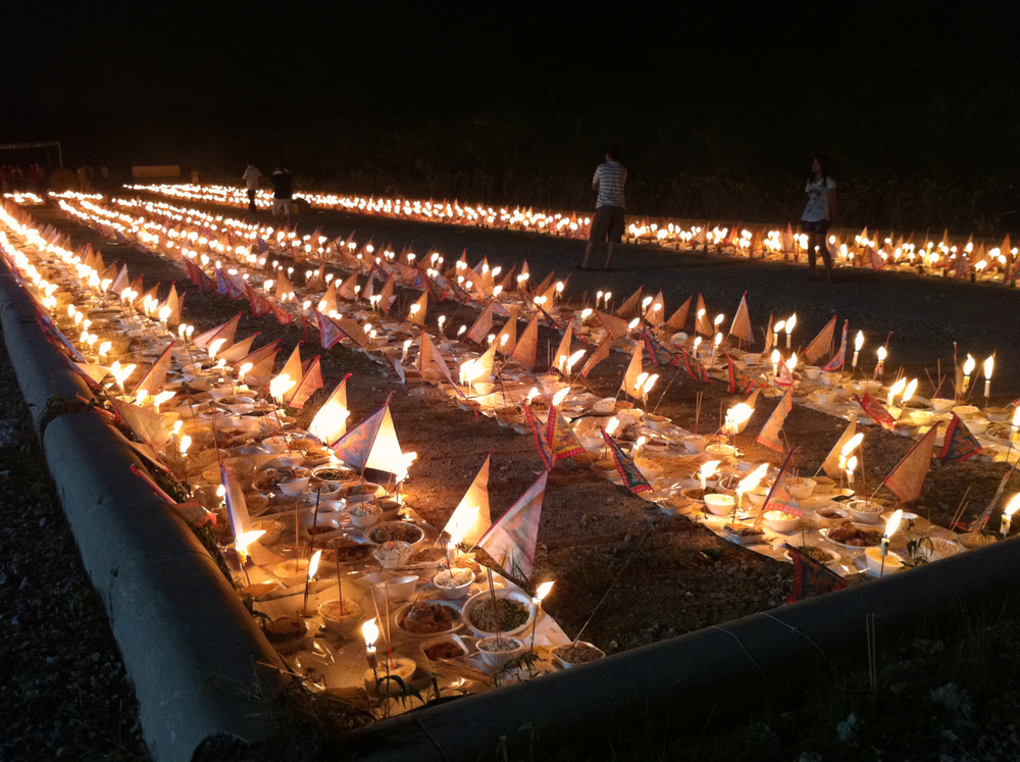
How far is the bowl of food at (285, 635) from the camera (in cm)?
318.6
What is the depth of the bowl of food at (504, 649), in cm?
305.9
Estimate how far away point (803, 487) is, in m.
4.47
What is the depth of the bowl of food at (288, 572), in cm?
373.8
